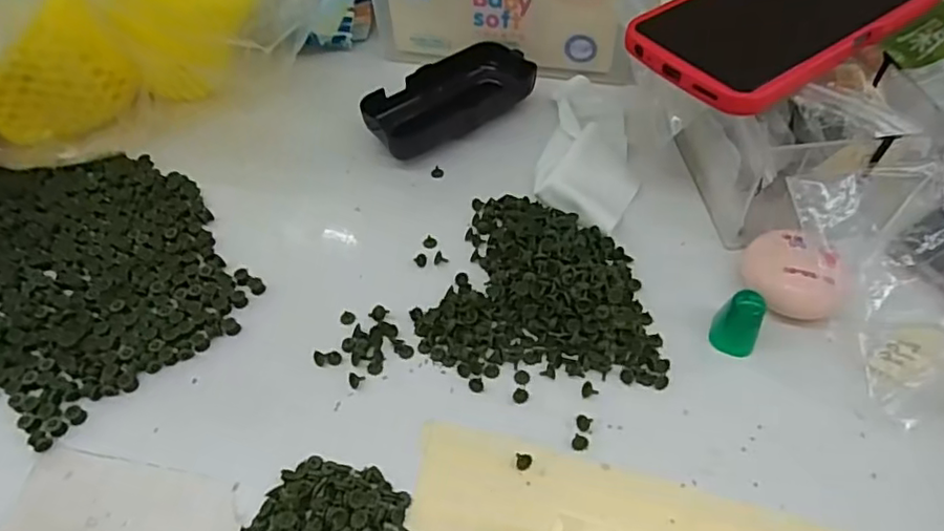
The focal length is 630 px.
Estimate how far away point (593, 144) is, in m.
0.37
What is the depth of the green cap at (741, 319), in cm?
28.8
